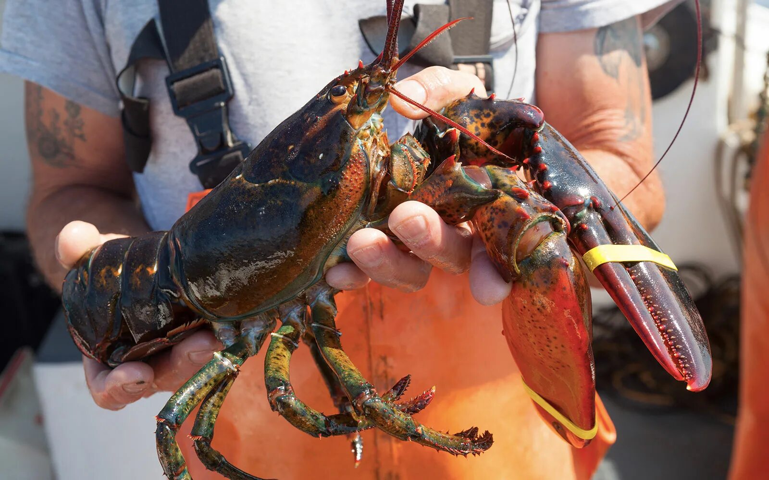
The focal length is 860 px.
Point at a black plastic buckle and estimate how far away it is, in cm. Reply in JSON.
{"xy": [210, 126], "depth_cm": 53.5}
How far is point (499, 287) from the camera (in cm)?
41.9
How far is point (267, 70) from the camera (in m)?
0.56
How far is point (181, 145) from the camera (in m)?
0.58
